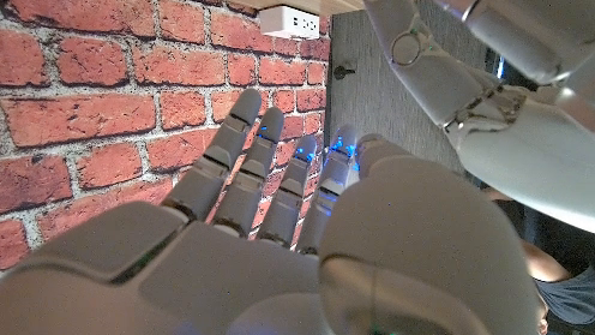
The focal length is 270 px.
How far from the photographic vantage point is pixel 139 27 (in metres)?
0.421

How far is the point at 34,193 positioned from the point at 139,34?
0.847 feet

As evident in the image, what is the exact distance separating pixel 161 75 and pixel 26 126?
0.193 metres

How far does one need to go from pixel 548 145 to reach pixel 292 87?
0.689 m

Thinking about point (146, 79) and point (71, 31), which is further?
point (146, 79)

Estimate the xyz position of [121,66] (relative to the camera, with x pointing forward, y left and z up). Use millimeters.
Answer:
(408, 269, 142)

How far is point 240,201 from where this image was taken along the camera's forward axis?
0.115 m

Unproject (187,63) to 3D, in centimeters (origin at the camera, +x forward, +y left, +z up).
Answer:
(49.4, 20.3, 17.7)

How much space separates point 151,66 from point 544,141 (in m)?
0.500

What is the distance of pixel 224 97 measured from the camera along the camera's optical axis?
0.573 meters

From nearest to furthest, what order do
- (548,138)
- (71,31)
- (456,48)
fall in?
(548,138)
(71,31)
(456,48)

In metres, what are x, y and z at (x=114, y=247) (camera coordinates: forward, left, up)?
(0.060, 0.042, -0.017)

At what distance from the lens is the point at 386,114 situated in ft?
6.000

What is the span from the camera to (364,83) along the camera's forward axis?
187.1cm

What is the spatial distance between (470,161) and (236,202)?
0.104 meters

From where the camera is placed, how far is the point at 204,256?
0.064 meters

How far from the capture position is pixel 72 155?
1.222 feet

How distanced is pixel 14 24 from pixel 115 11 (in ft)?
0.387

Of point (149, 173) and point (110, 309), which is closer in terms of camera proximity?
point (110, 309)

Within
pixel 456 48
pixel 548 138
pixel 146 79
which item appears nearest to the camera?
pixel 548 138

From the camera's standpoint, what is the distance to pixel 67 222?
1.236 ft

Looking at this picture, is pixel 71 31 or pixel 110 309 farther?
pixel 71 31

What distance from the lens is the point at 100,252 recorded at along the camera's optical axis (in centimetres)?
5.8
